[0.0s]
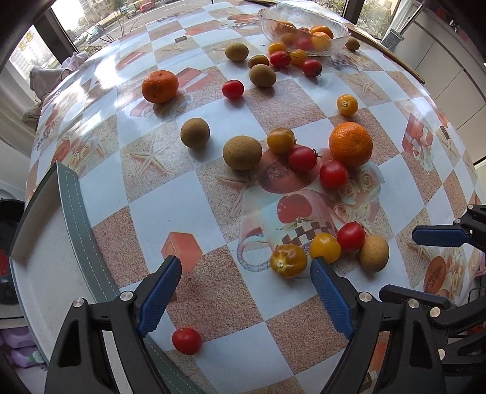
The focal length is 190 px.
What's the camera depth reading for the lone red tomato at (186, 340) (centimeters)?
9.9 cm

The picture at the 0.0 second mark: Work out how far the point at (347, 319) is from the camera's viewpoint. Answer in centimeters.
6.0 cm

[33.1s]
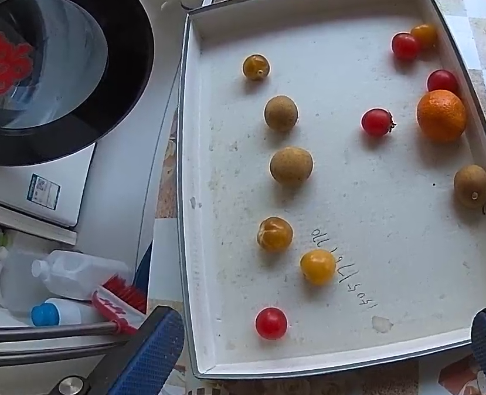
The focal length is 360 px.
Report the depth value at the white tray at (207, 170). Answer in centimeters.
27.3 cm

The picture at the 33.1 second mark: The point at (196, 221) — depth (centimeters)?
26.0 cm

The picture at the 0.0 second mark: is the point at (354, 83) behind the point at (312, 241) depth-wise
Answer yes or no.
Yes

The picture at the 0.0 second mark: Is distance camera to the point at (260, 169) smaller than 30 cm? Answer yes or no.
Yes

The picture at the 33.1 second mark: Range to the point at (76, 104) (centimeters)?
68.1 cm

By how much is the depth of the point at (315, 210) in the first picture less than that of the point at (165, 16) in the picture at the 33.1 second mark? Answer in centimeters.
102.1 cm

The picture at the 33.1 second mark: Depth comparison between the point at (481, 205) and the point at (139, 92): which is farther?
The point at (139, 92)

